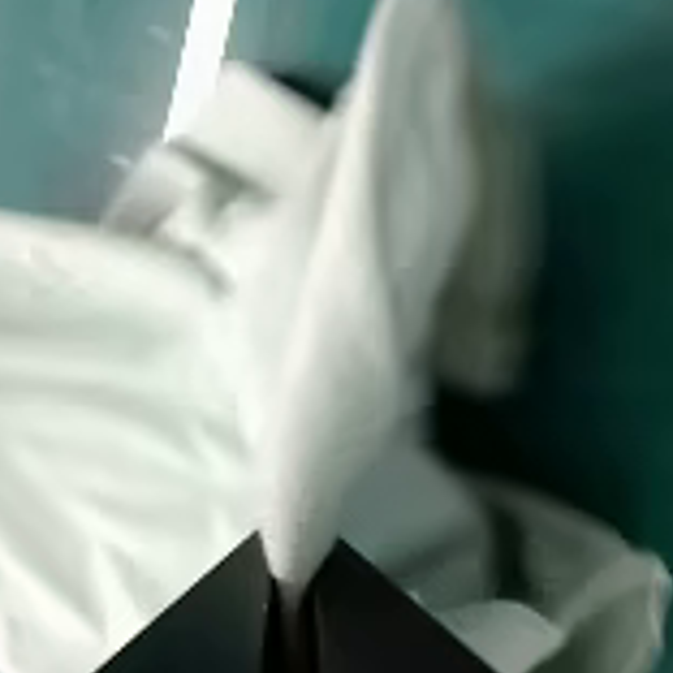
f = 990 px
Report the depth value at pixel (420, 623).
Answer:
I'd estimate 0.123 m.
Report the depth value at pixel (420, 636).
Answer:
I'd estimate 0.119 m.
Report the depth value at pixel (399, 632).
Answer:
I'd estimate 0.121 m.
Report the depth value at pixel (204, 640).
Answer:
I'd estimate 0.117 m.
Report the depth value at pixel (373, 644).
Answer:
I'd estimate 0.117 m.
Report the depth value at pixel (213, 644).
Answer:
I'd estimate 0.116 m.
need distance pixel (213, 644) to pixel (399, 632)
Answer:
Just about 0.023 m.
